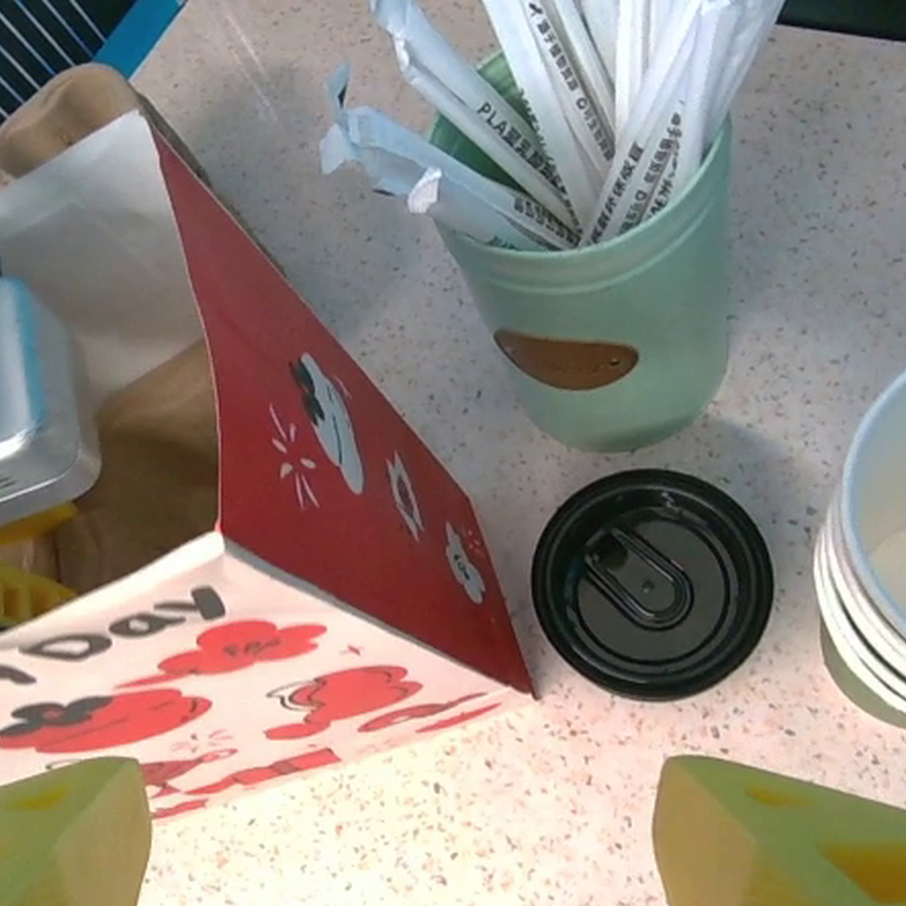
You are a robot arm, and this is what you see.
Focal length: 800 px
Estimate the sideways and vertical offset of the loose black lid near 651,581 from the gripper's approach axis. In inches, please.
right by 4 inches, then down by 4 inches
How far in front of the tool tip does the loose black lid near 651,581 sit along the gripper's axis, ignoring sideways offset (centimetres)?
approx. 21 centimetres
